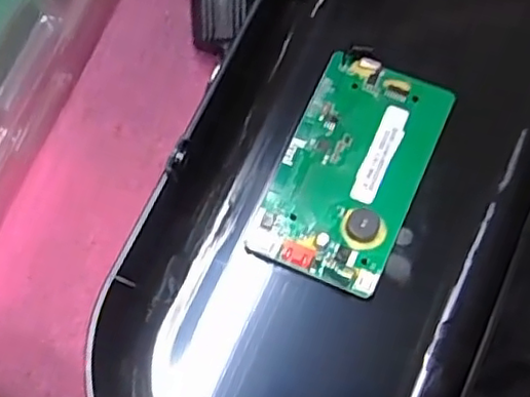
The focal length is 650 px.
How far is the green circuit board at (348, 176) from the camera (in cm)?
29.4
